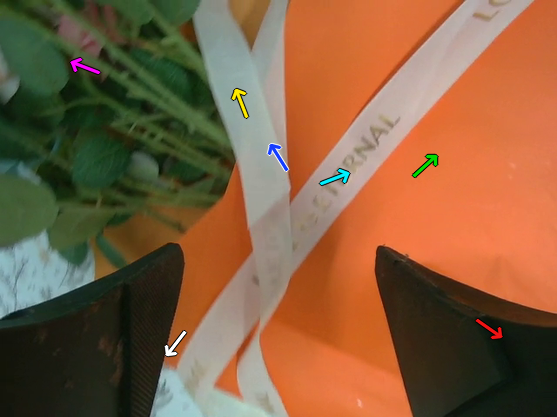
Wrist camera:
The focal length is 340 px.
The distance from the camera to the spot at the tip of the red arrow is 6.4 cm.
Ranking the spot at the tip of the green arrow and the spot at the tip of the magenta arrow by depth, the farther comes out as the spot at the tip of the magenta arrow.
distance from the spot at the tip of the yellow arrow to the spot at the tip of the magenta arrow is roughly 10.7 cm
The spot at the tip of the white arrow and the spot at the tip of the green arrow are 18.4 cm apart.
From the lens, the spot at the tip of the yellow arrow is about 17.5 cm away.
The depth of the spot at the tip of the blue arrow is 17.3 cm.
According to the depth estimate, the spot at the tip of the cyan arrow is 17.8 cm from the camera.
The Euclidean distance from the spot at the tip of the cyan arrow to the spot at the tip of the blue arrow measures 4.3 cm.
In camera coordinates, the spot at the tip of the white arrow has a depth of 19.9 cm.
